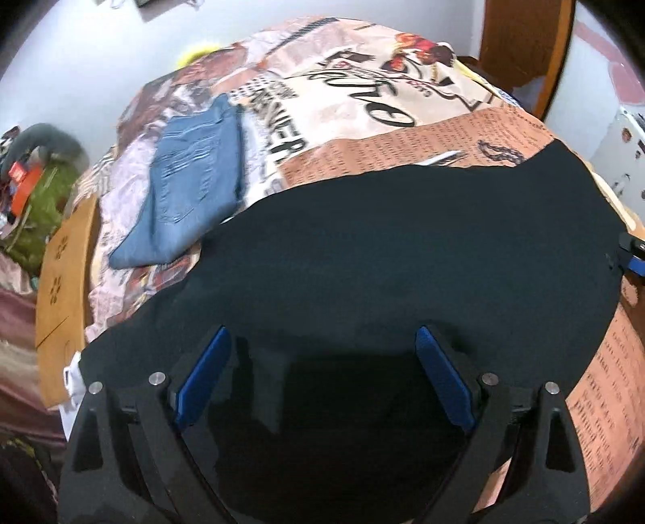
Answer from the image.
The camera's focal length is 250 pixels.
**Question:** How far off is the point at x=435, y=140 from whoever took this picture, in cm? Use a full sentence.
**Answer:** From where the picture was taken, the point at x=435, y=140 is about 25.7 centimeters away.

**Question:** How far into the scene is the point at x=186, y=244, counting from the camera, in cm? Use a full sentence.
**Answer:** The image puts the point at x=186, y=244 at a depth of 27.0 centimeters.

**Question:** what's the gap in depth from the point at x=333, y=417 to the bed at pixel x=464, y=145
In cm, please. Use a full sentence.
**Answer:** The difference in camera distance, the bed at pixel x=464, y=145 minus the point at x=333, y=417, is 15.4 centimeters.

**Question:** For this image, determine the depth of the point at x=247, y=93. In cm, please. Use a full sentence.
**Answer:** The point at x=247, y=93 appears at a camera distance of 42.1 centimeters.

